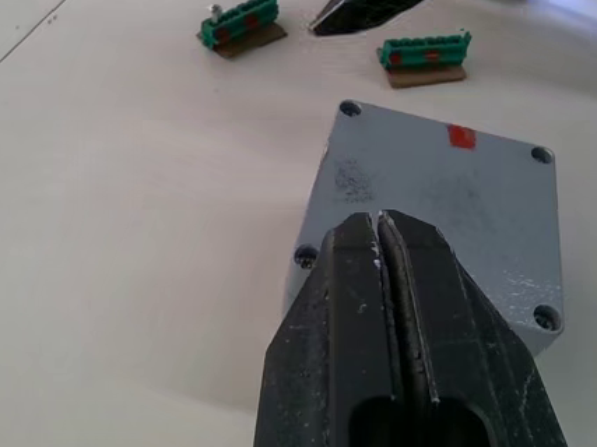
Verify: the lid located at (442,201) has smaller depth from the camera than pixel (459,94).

yes

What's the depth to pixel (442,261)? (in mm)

72

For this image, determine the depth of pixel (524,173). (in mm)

169

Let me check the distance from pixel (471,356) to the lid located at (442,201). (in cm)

10.4

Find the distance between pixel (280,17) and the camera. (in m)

0.263

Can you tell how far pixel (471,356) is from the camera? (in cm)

6.0

